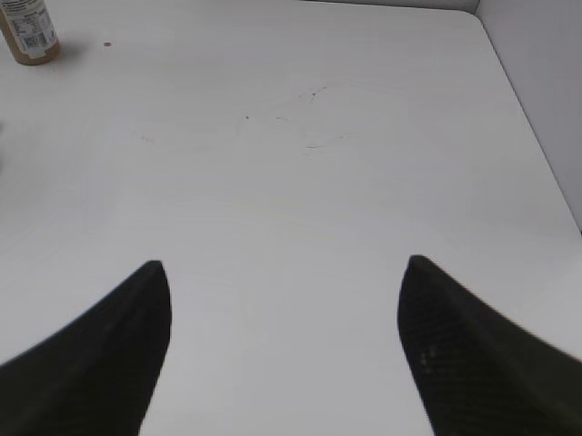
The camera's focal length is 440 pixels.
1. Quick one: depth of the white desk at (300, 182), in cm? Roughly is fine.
42 cm
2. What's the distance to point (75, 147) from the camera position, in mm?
432 mm
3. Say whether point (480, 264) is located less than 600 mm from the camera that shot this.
yes
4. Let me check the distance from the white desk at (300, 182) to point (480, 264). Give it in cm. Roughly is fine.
17 cm
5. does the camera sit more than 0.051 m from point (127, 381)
yes
